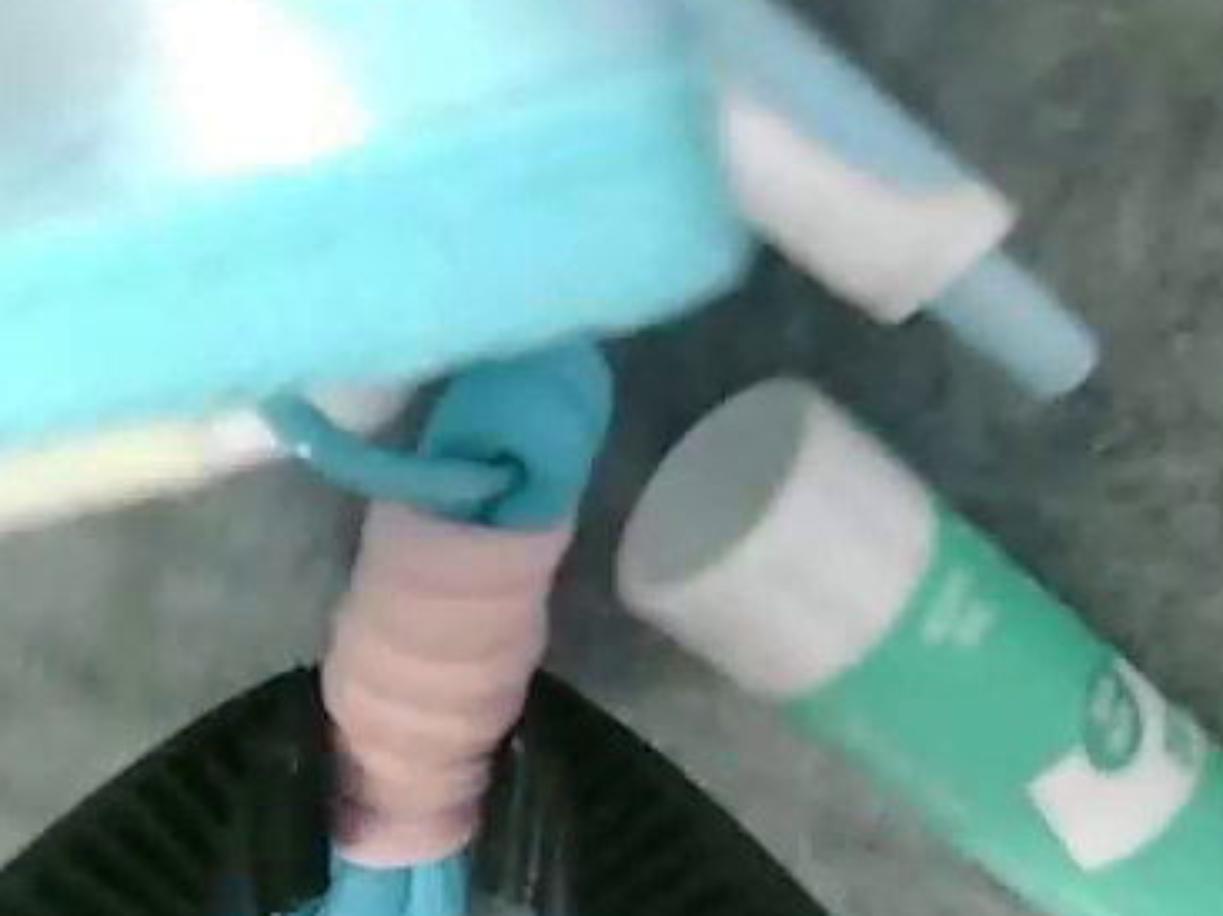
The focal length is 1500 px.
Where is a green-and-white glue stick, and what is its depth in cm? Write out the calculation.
Pixel: (1044, 733)
Edges: (981, 864), (1132, 663)
Size in the image = sqrt((1132 - 981)^2 + (864 - 663)^2) = 251 px
True size ≈ 1.9 cm
Distance = focal length * true size / size in the image = 1500 * 1.9 / 251 = 11.4 cm
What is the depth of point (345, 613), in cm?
11.7
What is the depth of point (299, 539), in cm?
12.1
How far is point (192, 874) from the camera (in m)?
0.104
